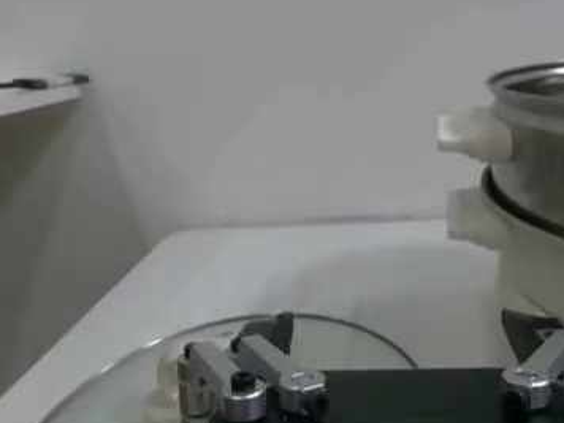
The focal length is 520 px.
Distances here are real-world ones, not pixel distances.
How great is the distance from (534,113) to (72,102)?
63.6cm

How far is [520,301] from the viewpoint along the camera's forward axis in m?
0.319

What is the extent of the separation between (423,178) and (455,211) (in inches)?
13.01

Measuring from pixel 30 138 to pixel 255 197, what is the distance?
0.313 metres

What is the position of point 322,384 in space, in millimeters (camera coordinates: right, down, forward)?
(13, 53, 161)

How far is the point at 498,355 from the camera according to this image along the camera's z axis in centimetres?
40.4

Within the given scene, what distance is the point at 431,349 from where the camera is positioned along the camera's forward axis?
42.7cm

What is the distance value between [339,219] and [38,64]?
44.2 cm

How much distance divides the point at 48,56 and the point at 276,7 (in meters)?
0.306

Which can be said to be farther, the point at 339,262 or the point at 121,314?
the point at 339,262

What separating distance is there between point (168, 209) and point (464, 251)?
1.359ft

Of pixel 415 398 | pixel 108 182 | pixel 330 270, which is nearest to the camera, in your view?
pixel 415 398

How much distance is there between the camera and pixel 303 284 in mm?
567

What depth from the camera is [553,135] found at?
24.9 cm

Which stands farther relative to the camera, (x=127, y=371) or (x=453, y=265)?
(x=453, y=265)

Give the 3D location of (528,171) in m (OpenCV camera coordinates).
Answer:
(0.140, -0.022, 0.278)

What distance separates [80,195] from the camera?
785 millimetres

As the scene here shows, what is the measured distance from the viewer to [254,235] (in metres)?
0.712

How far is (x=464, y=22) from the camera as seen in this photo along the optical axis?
0.601m

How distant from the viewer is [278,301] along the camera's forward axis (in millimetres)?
538

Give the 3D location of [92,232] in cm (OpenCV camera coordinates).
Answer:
(-26.5, 2.9, 80.2)

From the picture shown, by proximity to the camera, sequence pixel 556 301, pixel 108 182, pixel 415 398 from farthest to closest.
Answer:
pixel 108 182 → pixel 556 301 → pixel 415 398

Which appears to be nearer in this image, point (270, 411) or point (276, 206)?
point (270, 411)
